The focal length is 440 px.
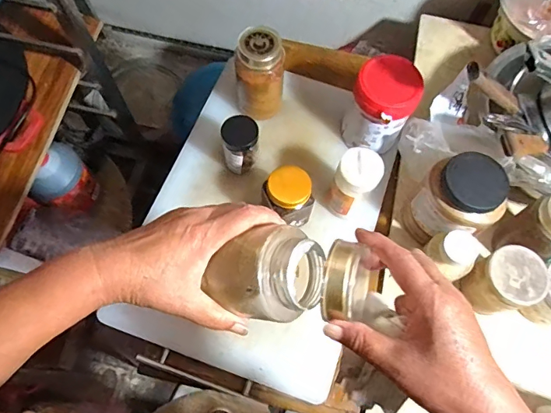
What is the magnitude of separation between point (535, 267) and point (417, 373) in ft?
1.303

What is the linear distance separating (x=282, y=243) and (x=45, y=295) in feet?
0.603

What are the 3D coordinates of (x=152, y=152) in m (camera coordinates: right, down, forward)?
(-0.346, -0.151, 1.244)

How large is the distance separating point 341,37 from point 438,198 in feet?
2.068

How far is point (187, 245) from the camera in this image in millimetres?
359

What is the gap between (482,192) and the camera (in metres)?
0.585

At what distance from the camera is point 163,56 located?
132.2 cm

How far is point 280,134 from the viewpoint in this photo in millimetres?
771

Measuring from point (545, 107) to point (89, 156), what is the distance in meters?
1.068

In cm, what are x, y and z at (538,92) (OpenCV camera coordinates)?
(43.0, -18.5, 71.9)

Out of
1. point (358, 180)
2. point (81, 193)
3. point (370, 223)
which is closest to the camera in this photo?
point (358, 180)

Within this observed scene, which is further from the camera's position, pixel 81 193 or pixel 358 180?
pixel 81 193

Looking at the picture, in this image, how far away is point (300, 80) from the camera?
0.812 meters

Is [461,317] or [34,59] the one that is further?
[34,59]

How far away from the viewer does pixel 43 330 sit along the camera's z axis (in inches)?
13.16

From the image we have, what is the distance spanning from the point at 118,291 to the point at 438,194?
441 millimetres

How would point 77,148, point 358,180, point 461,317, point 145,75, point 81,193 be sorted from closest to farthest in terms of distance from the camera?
point 461,317 → point 358,180 → point 81,193 → point 77,148 → point 145,75

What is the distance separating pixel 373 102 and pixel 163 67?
0.869 m

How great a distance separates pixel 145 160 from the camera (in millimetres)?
1246

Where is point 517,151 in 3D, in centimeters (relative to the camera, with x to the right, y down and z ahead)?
(32.4, -7.4, 58.9)

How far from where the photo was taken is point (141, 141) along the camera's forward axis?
123.6 cm

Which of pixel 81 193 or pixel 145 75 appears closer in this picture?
pixel 81 193

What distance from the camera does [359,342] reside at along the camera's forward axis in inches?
12.96
